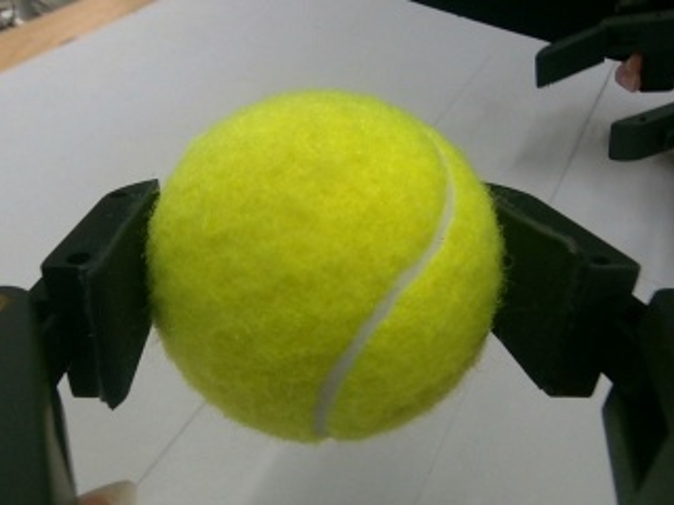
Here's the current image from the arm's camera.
Question: Does a 5 inches opening suffice to grasp the tennis ball across its width?
Answer: Yes

Question: What is the depth value of the tennis ball, in inches? A rough figure will do.
Answer: 3 inches

